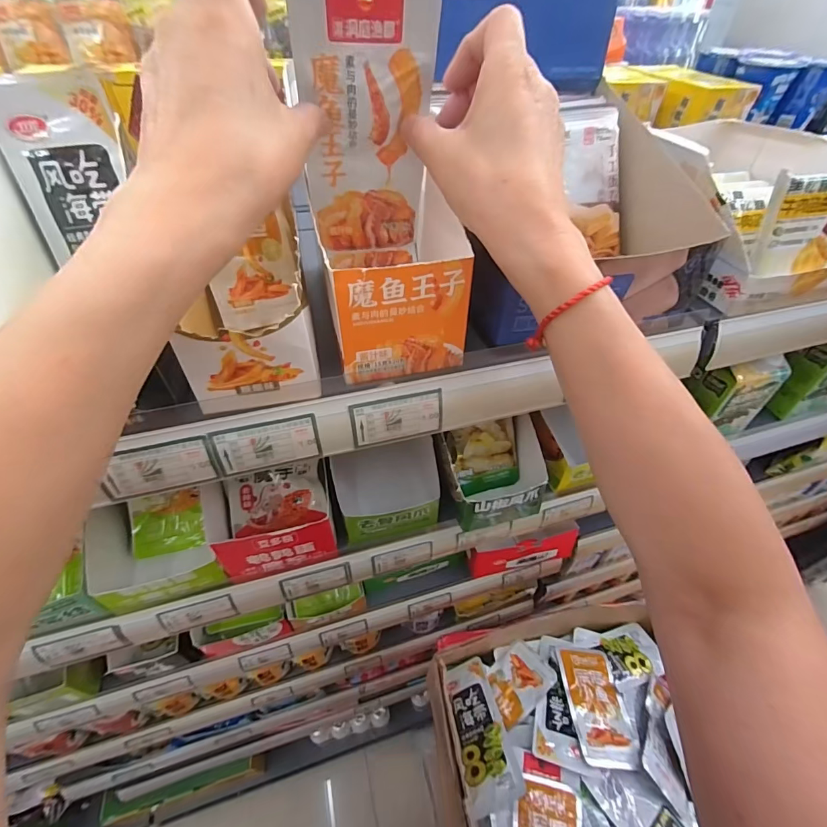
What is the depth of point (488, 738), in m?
0.49
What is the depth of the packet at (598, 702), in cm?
49.2
